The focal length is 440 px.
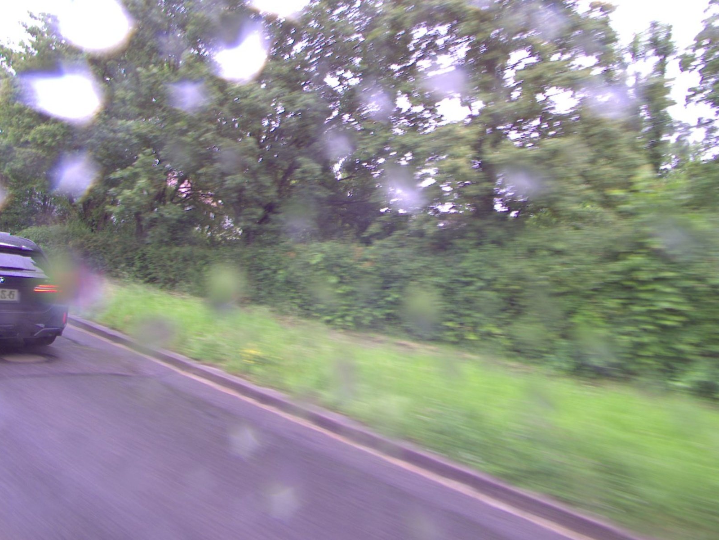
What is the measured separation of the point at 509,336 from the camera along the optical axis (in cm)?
914

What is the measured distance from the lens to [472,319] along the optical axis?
942cm

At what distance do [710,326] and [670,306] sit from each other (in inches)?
28.8

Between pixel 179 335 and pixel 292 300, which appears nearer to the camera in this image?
pixel 179 335

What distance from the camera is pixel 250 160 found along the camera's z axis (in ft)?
37.3

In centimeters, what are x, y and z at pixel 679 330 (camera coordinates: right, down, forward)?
(546, 100, 736)

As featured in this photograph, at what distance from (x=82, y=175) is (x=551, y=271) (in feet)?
46.8

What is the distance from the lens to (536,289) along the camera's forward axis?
8.84 meters

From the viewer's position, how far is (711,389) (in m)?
7.13

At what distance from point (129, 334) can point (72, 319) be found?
2.03 m

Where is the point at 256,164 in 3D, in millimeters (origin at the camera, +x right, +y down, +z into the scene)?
(-3070, -3022, 13495)

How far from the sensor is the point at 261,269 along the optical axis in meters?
13.2

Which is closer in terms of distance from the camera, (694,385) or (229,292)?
(694,385)

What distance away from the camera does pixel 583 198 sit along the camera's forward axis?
9221mm

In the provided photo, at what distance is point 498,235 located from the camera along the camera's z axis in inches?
396

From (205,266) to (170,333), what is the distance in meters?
7.80

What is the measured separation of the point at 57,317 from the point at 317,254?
7.02 m

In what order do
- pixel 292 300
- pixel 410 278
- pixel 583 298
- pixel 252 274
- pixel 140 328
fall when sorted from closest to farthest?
pixel 140 328 < pixel 583 298 < pixel 410 278 < pixel 292 300 < pixel 252 274

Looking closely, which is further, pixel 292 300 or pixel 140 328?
pixel 292 300

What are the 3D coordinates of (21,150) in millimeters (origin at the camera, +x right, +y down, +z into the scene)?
(-12498, -4255, 16953)

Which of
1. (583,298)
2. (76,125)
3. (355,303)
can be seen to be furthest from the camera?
(76,125)

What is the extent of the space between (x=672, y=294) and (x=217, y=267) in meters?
12.1

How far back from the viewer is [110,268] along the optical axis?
18.4 metres
